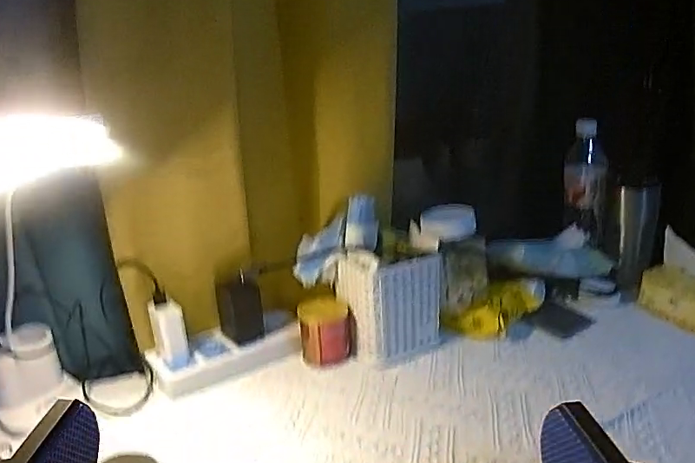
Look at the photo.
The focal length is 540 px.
(1) Between the lamp and the image centre, which has the smaller pixel x-coordinate, the centre or the object?
Solution: The object
(2) Would taping a card over the left half of the image leave the lamp mostly uncovered?
Solution: No
